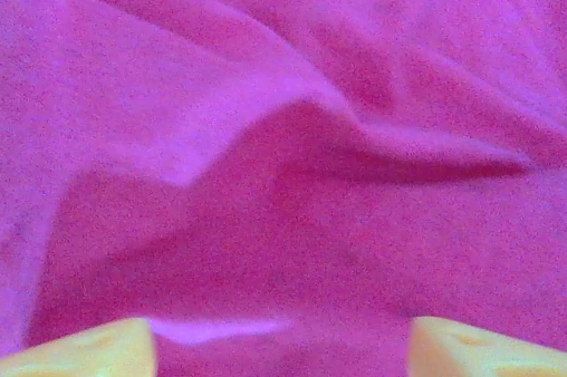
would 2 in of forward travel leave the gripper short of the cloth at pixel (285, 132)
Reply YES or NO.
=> YES
